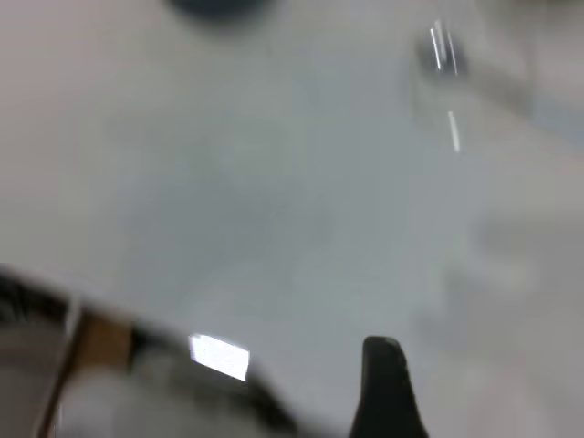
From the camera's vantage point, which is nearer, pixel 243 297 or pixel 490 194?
pixel 490 194

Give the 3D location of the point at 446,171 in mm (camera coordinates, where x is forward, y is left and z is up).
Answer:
(375, -107, 36)

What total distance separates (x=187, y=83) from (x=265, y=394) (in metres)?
0.242

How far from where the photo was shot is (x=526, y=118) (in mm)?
362

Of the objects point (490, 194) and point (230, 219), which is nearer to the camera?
point (490, 194)

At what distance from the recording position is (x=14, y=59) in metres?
0.472

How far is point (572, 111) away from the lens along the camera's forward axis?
0.355 meters

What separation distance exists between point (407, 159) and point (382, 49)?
0.079 m

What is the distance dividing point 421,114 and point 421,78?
0.080ft

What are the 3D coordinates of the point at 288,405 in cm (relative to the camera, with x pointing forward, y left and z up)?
(40.7, -0.1, -13.3)

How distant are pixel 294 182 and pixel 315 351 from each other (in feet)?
0.406

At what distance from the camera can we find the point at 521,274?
363 mm

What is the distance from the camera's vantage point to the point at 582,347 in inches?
13.94

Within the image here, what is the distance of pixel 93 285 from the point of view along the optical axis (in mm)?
449

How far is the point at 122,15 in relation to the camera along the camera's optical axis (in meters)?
0.445

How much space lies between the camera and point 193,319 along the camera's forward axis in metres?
0.425

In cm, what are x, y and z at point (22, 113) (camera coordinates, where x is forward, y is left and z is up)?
(46.7, 22.0, 9.2)

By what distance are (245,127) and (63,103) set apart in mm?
159

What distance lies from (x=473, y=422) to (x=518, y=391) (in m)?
0.037

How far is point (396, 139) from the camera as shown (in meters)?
0.384
